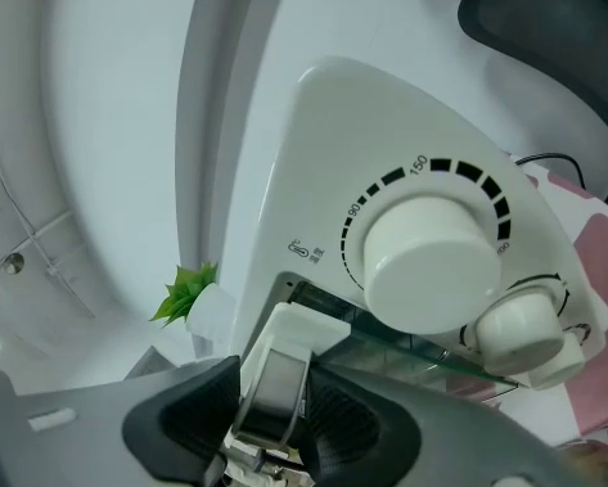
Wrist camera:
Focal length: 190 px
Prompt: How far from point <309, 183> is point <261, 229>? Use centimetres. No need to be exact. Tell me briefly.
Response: As the crow flies, point <261, 229> to point <309, 183> is 3 cm.

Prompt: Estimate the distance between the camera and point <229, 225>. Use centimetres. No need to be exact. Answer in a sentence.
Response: In this image, the depth of point <229, 225> is roughly 83 cm.

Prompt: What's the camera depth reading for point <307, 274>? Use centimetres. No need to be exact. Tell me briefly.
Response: The image puts point <307, 274> at a depth of 7 cm.

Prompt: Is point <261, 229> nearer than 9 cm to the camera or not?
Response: Yes.

